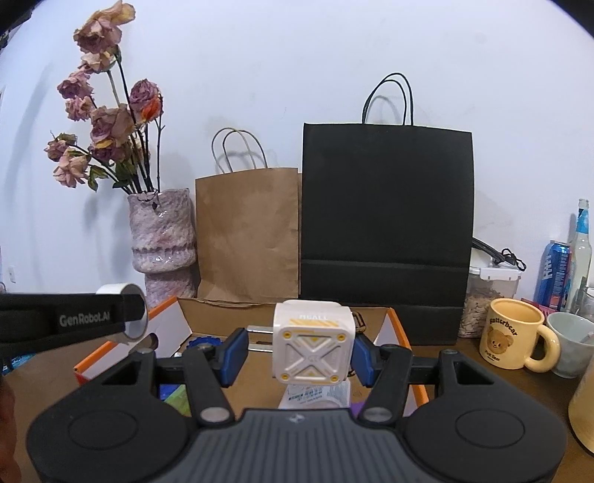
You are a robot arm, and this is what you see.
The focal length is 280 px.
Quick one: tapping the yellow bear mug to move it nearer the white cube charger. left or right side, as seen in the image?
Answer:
right
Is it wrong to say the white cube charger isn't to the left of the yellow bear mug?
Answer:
yes
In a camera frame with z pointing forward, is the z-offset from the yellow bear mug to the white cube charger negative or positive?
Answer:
negative
